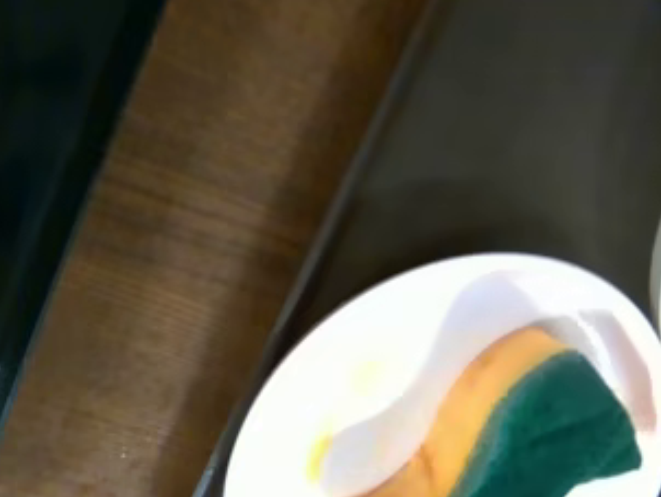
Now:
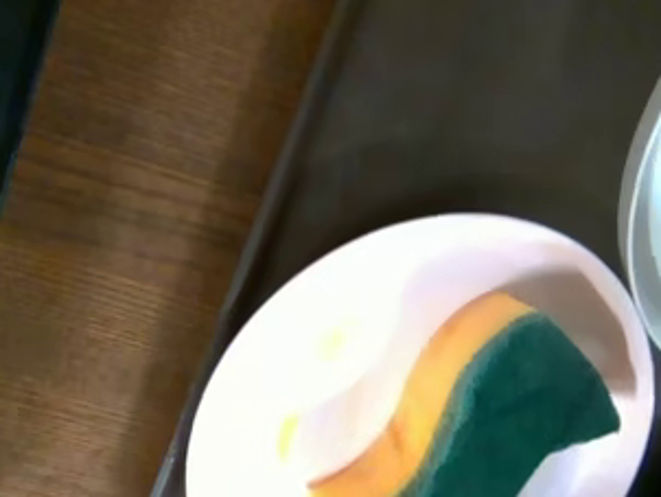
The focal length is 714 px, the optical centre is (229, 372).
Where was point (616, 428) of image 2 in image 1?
[637, 465]
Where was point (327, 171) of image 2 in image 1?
[379, 204]
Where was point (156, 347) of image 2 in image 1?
[201, 363]
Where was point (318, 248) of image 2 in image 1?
[368, 278]
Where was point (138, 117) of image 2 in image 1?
[204, 141]
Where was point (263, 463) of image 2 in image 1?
[295, 481]
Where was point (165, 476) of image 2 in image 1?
[202, 489]
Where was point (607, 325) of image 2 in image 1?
[634, 365]
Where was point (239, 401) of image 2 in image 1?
[279, 421]
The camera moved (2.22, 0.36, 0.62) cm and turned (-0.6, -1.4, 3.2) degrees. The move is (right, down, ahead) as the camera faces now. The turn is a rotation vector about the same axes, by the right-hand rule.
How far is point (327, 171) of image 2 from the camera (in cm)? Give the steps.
Same point in image 1: (379, 204)
Lens distortion: small
Without the rotation = (379, 204) rotated by (0.6, 1.4, -3.2) degrees = (388, 187)
Parallax in x = 388 - 327 = 61 px
Pixels from centre = 388 - 229 = 159 px
Depth = (focal length * move right - pixels from centre * move ahead) / parallax = (714 * 2.22 - 159 * 0.62) / 61 = (1585.08 - 98.58) / 61 = 1486.5 / 61 = 24.4 cm
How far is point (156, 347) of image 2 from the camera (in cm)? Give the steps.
Same point in image 1: (201, 363)
Lens distortion: small
Without the rotation = (201, 363) rotated by (0.6, 1.4, -3.2) degrees = (218, 357)
Parallax in x = 218 - 156 = 62 px
Pixels from centre = 218 - 229 = -11 px
Depth = (focal length * move right - pixels from centre * move ahead) / parallax = (714 * 2.22 - (-11) * 0.62) / 62 = (1585.08 - (-6.82)) / 62 = 1591.9 / 62 = 25.7 cm
